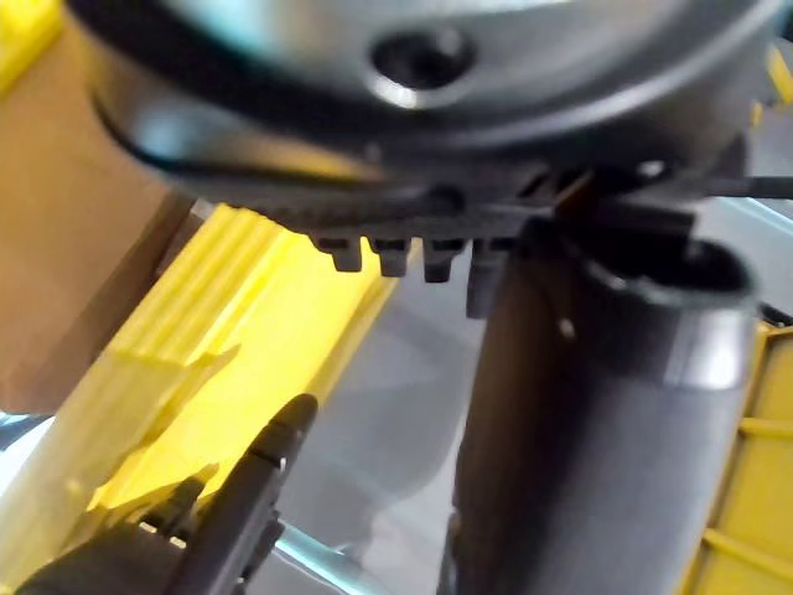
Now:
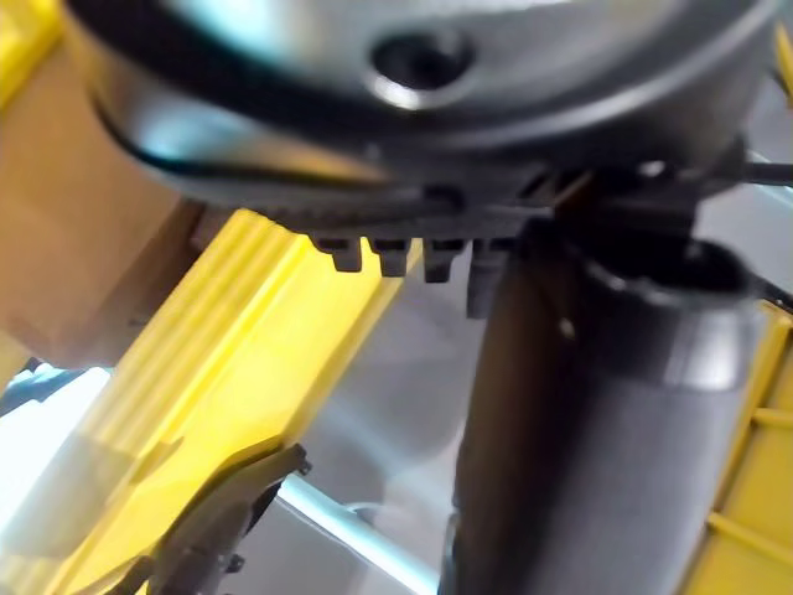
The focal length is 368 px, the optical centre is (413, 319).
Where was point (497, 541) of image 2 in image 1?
on the gripper
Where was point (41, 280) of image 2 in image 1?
out of view
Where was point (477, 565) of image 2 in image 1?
on the gripper
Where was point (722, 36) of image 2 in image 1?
on the gripper
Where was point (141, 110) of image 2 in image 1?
on the gripper
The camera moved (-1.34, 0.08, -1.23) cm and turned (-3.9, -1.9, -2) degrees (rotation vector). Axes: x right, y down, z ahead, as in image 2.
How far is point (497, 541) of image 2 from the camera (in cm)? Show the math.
In image 1: it moves with the camera, so can't triangulate
Depth ≈ 5.9 cm
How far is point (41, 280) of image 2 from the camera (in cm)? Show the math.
In image 1: out of view, so can't triangulate
Depth ≈ 43.8 cm
